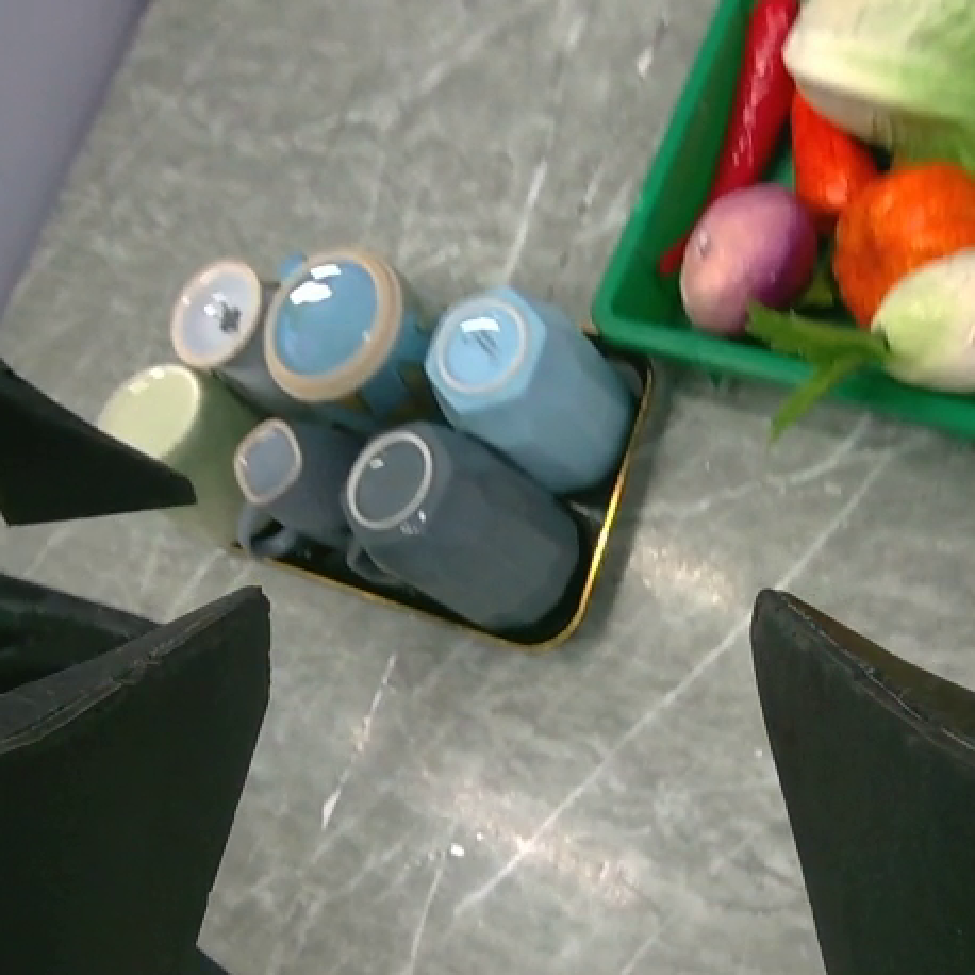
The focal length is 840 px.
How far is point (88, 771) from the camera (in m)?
0.09
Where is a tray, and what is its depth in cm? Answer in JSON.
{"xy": [624, 475], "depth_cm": 44.2}
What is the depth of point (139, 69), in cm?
73.2
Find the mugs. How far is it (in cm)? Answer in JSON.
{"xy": [482, 535], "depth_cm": 39.0}
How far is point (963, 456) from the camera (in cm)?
40.3
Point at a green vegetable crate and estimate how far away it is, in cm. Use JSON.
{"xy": [635, 314], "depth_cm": 44.1}
